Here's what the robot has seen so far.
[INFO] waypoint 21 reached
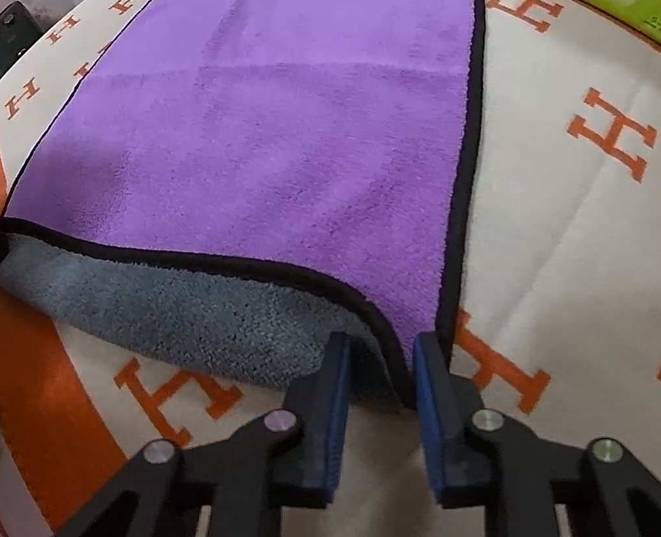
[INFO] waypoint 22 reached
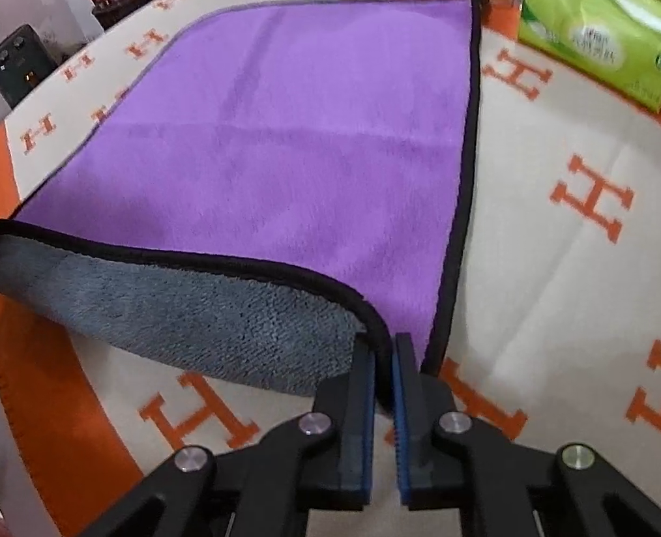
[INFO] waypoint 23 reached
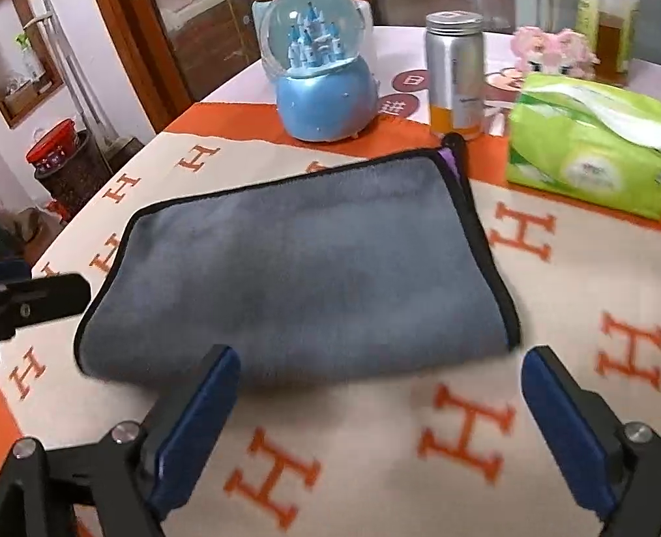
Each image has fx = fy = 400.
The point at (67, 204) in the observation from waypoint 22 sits 0.24 metres from the camera.
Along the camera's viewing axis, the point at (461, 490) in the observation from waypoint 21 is 0.07 metres out.
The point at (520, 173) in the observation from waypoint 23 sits 0.28 metres from the camera.
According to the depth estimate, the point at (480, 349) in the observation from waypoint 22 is 0.16 metres from the camera.
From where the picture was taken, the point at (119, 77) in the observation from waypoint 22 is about 0.33 metres away.
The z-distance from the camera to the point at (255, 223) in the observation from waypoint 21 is 0.17 metres.
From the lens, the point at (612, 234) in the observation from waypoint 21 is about 0.14 metres away.
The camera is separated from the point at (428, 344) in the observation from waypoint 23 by 0.21 metres.
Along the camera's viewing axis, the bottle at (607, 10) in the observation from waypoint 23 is 0.28 metres out.
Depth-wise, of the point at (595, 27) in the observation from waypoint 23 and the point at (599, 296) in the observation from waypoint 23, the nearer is the point at (599, 296) in the observation from waypoint 23.
